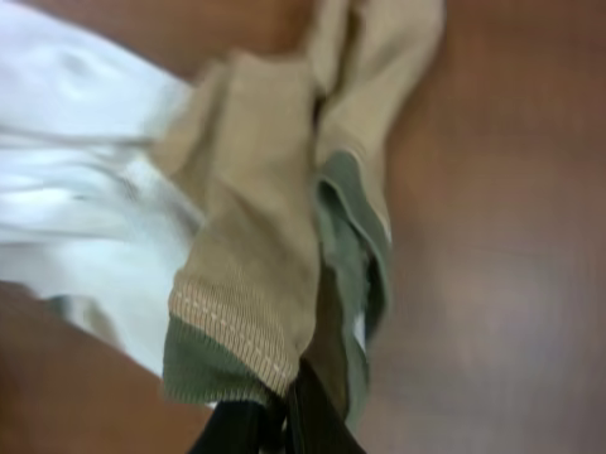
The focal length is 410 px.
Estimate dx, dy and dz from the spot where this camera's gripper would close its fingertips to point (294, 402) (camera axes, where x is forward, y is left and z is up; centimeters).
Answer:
(-2.6, -0.4, 0.5)

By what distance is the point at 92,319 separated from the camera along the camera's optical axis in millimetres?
163

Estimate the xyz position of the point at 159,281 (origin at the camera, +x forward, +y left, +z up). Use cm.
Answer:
(15.9, 5.7, -2.2)

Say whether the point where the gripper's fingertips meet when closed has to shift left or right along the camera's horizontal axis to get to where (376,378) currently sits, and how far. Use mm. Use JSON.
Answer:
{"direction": "right", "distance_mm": 38}

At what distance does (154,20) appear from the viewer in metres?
0.174

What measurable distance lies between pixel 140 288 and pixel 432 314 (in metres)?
0.127

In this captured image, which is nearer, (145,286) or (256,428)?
(256,428)

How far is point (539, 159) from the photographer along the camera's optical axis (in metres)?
0.192

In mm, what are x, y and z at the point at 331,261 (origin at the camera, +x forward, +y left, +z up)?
(163, -11, -14)

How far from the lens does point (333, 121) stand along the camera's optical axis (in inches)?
6.35

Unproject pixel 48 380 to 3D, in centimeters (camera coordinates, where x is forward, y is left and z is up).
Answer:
(17.1, 11.1, -6.7)

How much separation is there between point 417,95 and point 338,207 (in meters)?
0.067

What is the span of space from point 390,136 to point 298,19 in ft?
0.216

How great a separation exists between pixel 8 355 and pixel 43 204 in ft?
0.225

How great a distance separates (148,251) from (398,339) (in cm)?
11.5

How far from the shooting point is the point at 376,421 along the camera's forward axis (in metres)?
0.186

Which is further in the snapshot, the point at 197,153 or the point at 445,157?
the point at 445,157

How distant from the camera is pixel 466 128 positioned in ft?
0.618

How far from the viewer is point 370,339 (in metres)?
0.182

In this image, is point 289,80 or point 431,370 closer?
point 289,80

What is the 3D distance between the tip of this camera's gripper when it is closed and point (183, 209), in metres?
0.087

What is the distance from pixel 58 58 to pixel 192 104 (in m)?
0.060

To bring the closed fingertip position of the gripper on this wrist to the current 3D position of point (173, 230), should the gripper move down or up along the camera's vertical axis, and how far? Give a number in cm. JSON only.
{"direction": "up", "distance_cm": 3.3}

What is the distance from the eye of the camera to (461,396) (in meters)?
0.190

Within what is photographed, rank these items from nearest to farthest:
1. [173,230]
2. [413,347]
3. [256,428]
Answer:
1. [256,428]
2. [173,230]
3. [413,347]

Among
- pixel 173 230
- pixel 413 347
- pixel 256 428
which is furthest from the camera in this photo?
pixel 413 347

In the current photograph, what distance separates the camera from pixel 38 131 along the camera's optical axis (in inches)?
6.38
